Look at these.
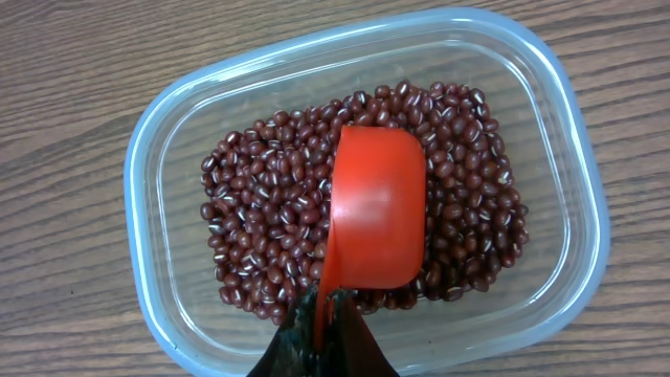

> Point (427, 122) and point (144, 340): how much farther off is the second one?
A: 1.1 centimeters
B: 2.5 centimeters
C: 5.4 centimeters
C
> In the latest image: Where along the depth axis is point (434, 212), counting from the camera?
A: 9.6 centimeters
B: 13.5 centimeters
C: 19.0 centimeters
B
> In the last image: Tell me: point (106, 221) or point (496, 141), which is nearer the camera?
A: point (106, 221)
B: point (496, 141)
B
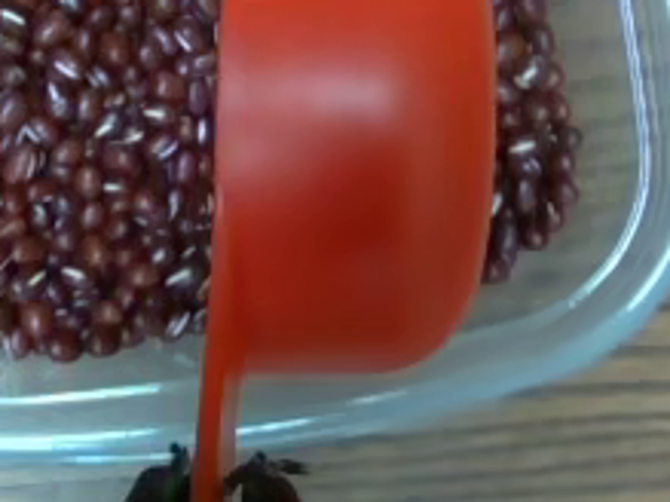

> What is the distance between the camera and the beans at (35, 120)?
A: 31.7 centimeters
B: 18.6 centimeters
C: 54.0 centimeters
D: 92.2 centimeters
B
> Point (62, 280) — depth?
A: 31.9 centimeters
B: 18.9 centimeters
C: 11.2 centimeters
B
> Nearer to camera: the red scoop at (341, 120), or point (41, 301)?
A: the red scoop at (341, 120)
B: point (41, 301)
A
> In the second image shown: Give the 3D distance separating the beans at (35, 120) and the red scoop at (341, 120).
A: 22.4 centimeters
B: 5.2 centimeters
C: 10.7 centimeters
C
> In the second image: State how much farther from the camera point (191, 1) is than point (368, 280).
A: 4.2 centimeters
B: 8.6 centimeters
B
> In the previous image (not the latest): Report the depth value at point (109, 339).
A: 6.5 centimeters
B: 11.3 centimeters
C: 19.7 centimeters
C
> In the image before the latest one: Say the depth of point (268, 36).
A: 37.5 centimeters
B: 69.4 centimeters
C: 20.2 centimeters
C
